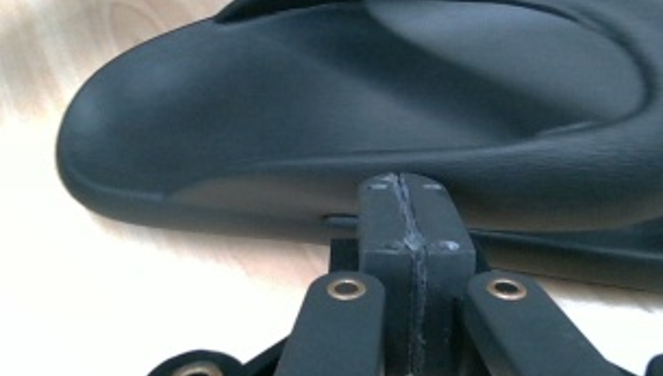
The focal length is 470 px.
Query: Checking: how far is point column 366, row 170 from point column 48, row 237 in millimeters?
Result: about 162 millimetres
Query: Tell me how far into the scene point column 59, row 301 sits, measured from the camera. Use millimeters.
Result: about 192 millimetres
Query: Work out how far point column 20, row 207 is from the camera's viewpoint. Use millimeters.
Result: about 222 millimetres
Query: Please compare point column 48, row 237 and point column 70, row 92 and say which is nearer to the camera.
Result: point column 48, row 237
